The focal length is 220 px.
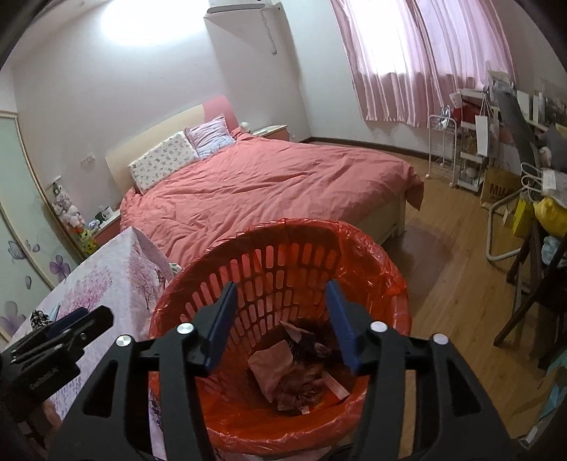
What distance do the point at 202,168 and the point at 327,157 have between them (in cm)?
108.2

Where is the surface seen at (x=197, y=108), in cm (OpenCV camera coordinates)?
(-91.3, -131.9, 194.2)

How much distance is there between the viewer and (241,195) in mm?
1039

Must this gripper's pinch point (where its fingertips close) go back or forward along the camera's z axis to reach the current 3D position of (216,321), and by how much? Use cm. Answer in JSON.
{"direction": "back", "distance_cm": 4.5}

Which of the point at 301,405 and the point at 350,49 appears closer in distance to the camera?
the point at 301,405

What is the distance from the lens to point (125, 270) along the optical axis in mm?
298

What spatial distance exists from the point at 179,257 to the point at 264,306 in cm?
46.7

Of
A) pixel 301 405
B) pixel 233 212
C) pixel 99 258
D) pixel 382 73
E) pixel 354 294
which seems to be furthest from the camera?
pixel 382 73

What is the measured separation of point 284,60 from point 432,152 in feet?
7.173

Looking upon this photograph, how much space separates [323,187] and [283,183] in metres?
0.223

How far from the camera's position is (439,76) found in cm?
111.4

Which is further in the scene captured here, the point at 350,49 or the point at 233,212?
the point at 350,49

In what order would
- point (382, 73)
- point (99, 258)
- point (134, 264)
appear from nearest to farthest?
point (134, 264) < point (99, 258) < point (382, 73)

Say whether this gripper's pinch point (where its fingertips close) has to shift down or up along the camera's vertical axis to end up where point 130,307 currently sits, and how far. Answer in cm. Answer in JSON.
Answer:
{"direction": "down", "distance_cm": 6.6}

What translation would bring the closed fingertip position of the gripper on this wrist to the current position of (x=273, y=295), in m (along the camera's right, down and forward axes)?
(-0.017, 0.072, 0.232)

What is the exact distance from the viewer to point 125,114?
1.553 m

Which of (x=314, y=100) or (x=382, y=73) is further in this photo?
(x=314, y=100)

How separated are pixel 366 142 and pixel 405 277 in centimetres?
196.3

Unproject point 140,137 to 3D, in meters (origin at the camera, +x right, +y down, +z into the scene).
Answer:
(-1.434, -0.945, 1.696)

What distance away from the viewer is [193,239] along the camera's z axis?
0.786m

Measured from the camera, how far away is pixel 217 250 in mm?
295

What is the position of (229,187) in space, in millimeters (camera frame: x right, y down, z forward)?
(-296, -247, 1167)

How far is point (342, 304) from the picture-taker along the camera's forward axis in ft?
0.303

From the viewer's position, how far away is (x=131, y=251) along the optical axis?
0.359 metres

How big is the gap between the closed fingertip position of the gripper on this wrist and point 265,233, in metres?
0.177

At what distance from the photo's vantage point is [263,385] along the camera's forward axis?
315mm

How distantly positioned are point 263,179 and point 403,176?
694mm
